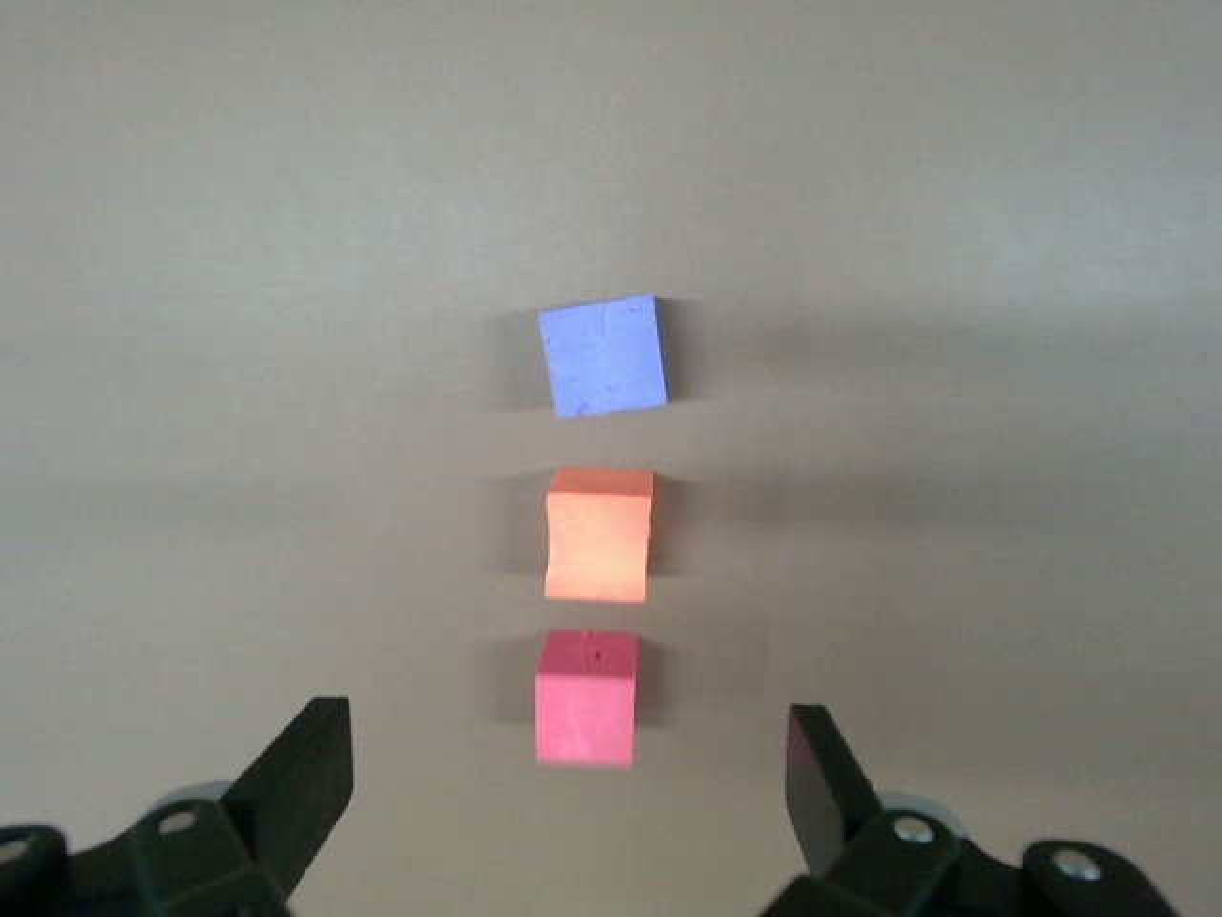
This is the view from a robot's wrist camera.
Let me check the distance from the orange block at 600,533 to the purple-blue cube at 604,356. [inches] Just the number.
3.9
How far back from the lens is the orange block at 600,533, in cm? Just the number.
42.0
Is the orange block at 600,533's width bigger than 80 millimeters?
nope
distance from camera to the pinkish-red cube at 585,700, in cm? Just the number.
44.6
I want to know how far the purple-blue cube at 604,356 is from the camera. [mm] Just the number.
395
